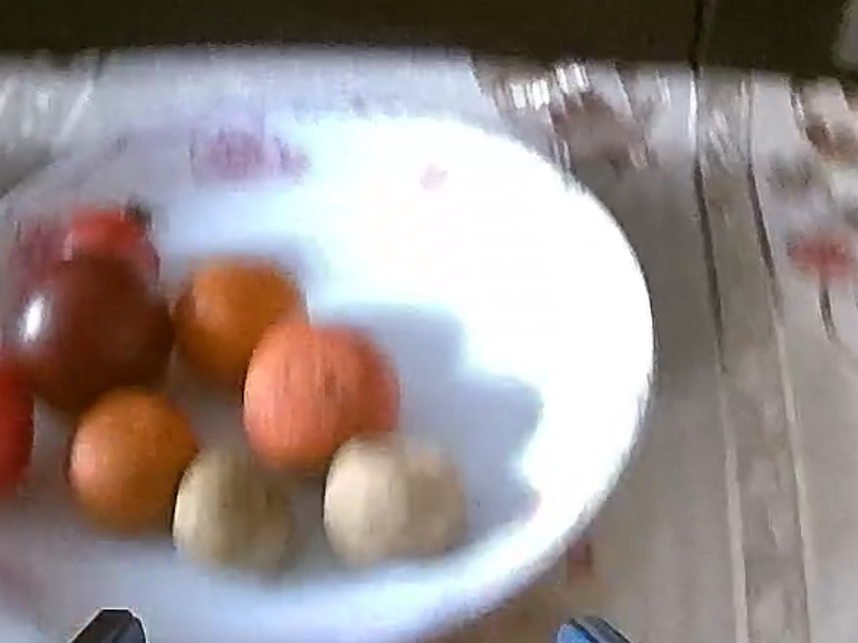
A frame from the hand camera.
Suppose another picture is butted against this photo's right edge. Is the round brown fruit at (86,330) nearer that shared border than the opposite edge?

no

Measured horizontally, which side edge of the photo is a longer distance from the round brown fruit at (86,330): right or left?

right

